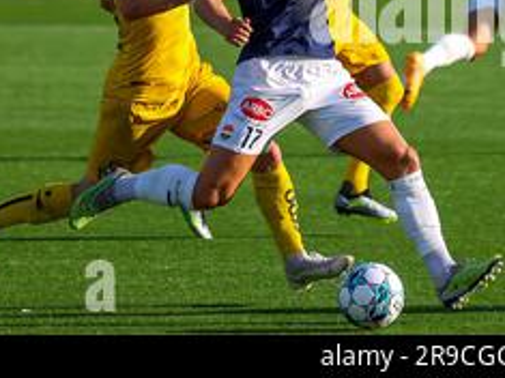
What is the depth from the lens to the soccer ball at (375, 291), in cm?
973.4
